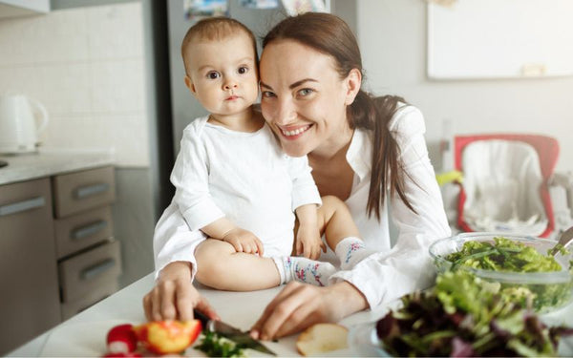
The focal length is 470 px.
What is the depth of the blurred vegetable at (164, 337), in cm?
49.8
